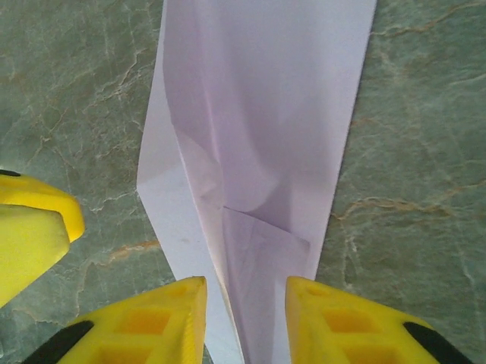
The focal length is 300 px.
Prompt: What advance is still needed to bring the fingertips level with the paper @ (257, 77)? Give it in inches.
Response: 2.1 inches

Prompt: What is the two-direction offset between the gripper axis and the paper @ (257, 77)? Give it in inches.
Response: 0.2 inches to the right, 2.3 inches up

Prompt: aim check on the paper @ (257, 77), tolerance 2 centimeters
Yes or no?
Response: no

